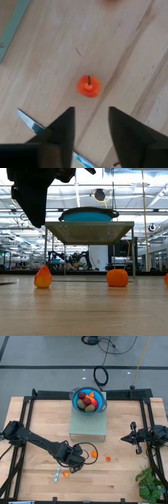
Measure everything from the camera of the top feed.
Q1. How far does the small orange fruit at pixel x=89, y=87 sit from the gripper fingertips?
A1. Measured from the fingertips, the small orange fruit at pixel x=89, y=87 is 7.8 cm away.

